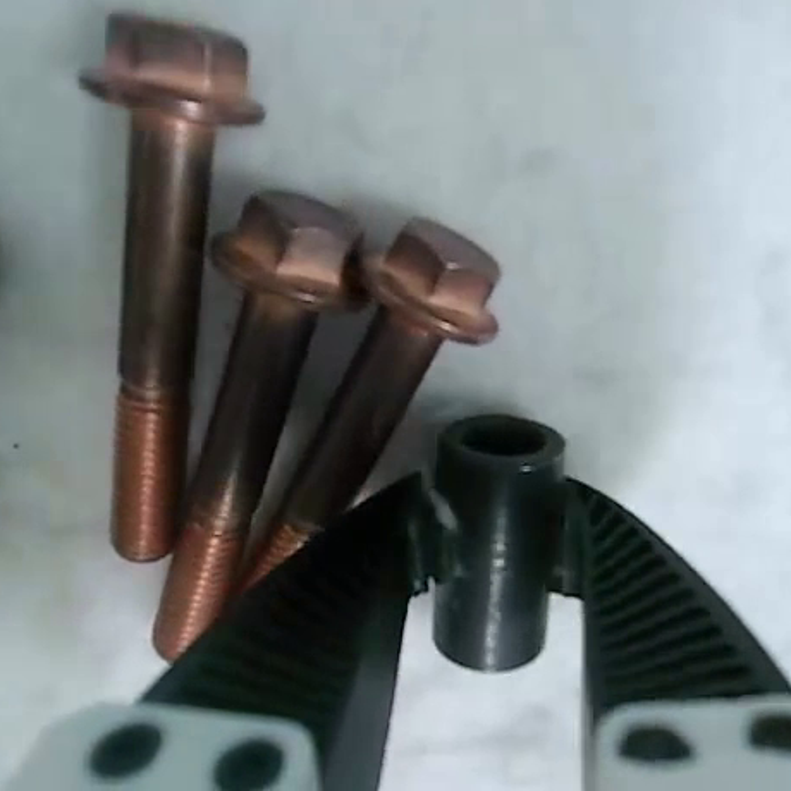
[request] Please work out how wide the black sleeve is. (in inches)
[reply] Close to 0.7 inches.
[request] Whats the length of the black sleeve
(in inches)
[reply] I'd put the black sleeve at 1.6 inches.
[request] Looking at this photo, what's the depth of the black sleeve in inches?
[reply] 4.5 inches, roughly.
